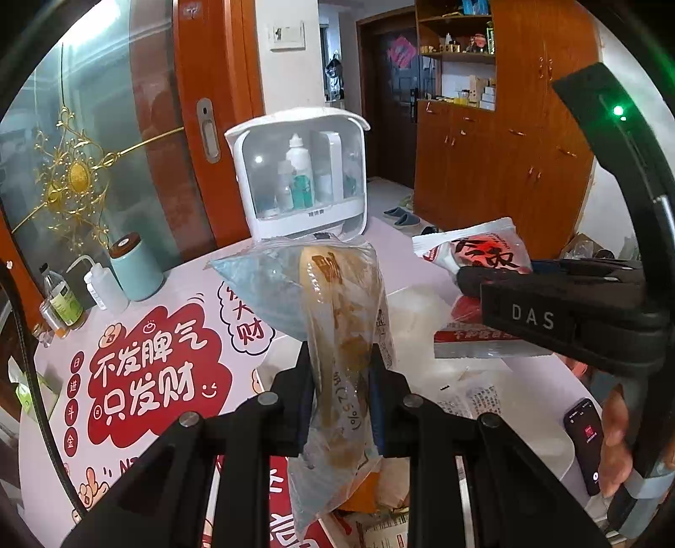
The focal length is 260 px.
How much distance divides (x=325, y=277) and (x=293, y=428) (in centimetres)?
5.8

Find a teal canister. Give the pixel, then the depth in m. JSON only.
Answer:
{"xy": [135, 265], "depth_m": 0.440}

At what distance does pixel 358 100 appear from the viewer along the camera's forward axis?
8.173 ft

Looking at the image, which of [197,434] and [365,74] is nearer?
[197,434]

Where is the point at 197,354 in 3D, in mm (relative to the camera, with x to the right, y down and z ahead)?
(-229, 114, 377)

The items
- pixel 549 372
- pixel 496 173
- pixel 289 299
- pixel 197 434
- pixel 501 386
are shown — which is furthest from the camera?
pixel 496 173

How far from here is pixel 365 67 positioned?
2.232 m

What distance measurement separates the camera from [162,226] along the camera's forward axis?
555 millimetres

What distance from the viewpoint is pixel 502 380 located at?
0.240m

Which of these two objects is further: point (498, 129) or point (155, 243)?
point (498, 129)

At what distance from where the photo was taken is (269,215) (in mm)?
471

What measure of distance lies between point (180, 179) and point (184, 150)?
7.4 cm

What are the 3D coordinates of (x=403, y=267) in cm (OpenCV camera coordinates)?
(13.7, -3.8, 51.6)

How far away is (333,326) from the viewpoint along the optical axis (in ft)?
0.328

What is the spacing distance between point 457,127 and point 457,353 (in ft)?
6.209

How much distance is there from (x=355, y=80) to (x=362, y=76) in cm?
10.4

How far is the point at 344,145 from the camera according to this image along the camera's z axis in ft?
1.493

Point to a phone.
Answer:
(584, 439)

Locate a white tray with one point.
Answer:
(544, 451)

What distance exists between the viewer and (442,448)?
5.5 centimetres
